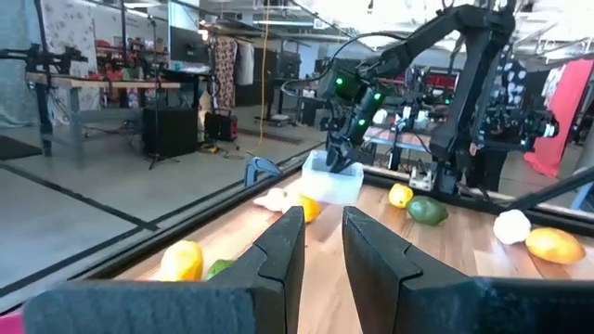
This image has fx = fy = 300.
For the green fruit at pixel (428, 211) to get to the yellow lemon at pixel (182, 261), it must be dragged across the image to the left.
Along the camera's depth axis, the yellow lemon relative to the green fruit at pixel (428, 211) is closer.
